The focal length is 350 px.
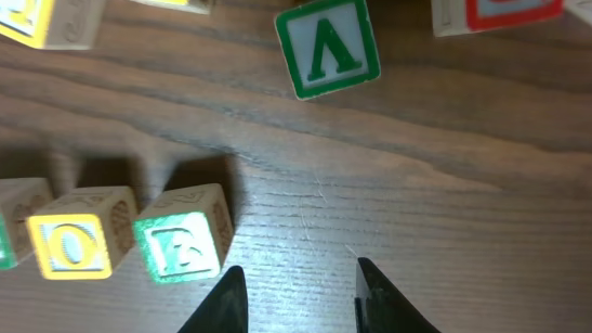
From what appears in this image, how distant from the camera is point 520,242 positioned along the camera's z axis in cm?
16.8

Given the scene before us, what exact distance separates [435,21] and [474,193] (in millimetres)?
78

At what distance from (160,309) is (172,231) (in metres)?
0.07

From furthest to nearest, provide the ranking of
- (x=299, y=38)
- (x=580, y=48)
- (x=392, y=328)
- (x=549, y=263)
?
1. (x=549, y=263)
2. (x=580, y=48)
3. (x=299, y=38)
4. (x=392, y=328)

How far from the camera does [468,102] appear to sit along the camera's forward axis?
148 mm

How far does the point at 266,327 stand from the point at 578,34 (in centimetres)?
19.4

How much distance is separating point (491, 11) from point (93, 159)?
170 millimetres

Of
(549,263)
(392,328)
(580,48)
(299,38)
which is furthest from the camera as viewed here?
(549,263)

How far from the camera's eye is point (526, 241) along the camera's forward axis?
0.549ft

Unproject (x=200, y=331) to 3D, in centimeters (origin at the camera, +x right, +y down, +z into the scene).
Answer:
(-1.7, 3.0, 6.3)

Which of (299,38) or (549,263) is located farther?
(549,263)

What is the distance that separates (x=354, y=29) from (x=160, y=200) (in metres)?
0.10

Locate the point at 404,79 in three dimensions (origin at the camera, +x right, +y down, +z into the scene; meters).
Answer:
(0.045, -0.036, 0.146)

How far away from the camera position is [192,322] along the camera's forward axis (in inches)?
2.60

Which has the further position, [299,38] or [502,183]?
[502,183]

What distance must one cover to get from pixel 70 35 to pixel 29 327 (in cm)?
16.4

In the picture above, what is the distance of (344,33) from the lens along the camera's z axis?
11.3cm

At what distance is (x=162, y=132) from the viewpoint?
0.16 m

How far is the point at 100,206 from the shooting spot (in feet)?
0.47

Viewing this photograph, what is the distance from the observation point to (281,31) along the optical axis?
0.11 meters

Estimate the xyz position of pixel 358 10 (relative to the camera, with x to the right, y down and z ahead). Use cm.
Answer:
(2.0, -5.0, 11.1)

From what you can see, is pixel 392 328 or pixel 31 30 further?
pixel 31 30

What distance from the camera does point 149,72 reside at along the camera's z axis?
0.15 m
